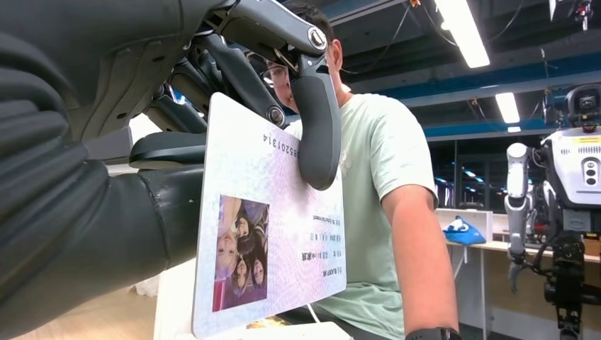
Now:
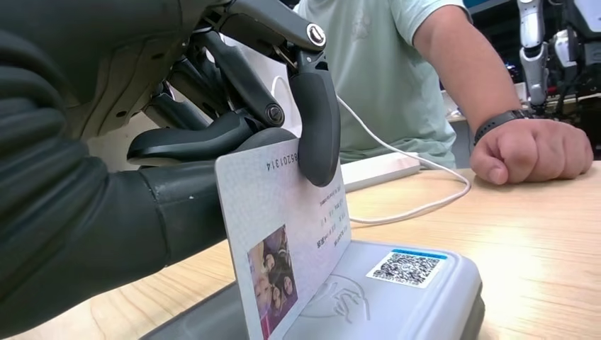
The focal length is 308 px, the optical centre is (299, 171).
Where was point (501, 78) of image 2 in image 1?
[440, 285]
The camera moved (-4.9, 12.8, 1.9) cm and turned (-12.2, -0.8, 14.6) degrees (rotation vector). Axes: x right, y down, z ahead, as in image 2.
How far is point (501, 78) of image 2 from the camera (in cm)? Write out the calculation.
In image 1: (440, 285)
Lens distortion: small
Without the rotation = (440, 285) rotated by (12.2, 0.8, -14.6) degrees = (455, 179)
Disparity in y = 179 - 78 = 101 px
Pixels from centre = 179 - 171 = 8 px
Depth = (focal length · move down - pixels from centre · move ahead) / disparity = (308 · 12.8 - 8 · 1.9) / 101 = (3942.4 - 15.2) / 101 = 3927.2 / 101 = 38.9 cm
